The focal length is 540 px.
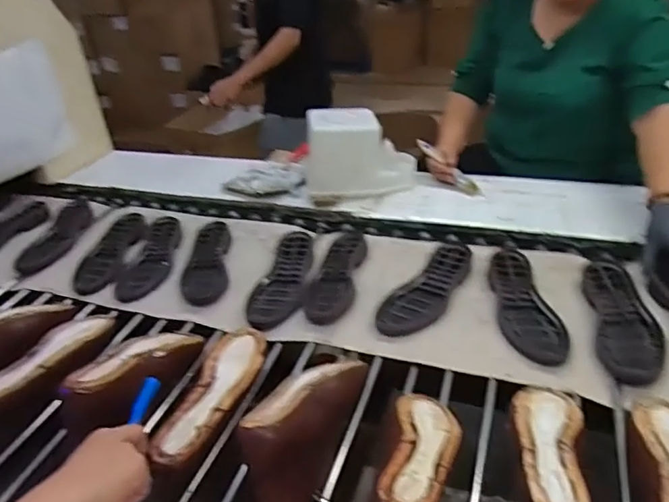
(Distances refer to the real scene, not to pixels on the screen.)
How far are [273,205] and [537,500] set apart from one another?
0.908 meters

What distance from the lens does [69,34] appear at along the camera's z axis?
1.509 metres

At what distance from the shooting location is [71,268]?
1239 mm

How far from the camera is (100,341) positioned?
89.5 centimetres

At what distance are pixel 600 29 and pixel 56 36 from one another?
4.495 ft

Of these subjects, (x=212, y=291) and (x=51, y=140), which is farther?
(x=51, y=140)

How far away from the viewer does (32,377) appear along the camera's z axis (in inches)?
31.01

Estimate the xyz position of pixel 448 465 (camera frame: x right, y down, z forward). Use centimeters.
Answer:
(12.5, 23.5, 59.4)

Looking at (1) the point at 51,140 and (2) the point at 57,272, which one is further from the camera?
(1) the point at 51,140

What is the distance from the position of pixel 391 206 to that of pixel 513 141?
1.278 feet

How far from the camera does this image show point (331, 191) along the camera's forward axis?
50.15 inches

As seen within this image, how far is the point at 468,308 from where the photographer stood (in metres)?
0.912

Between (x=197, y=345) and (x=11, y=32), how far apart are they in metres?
1.048

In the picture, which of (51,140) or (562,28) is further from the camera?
(51,140)

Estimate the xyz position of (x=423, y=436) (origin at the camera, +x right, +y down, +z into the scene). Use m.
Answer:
(0.104, 0.215, 0.628)

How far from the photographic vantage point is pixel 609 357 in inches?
31.25

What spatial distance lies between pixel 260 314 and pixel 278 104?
1.416 meters

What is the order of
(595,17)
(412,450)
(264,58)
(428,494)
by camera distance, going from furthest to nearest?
1. (264,58)
2. (595,17)
3. (412,450)
4. (428,494)

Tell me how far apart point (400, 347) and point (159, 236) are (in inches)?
25.04

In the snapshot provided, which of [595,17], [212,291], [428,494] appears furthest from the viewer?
[595,17]

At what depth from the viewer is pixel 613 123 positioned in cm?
119.1

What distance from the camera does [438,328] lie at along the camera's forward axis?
2.908 ft

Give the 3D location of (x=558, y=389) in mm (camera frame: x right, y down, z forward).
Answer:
(316, 195, 764)
